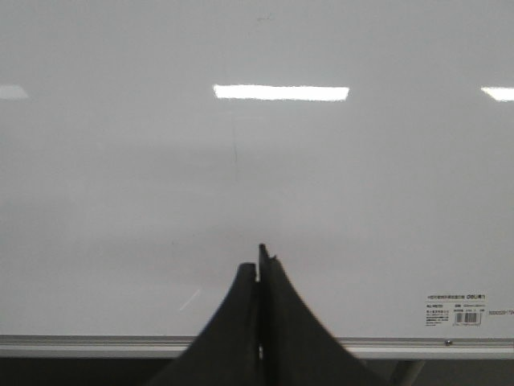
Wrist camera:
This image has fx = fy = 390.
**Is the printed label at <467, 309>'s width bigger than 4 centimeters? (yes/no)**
no

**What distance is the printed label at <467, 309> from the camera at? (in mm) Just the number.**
335

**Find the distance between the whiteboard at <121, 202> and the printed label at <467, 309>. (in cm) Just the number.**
29.8

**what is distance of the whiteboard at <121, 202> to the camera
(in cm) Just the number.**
30.7

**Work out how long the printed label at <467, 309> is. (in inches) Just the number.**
2.0

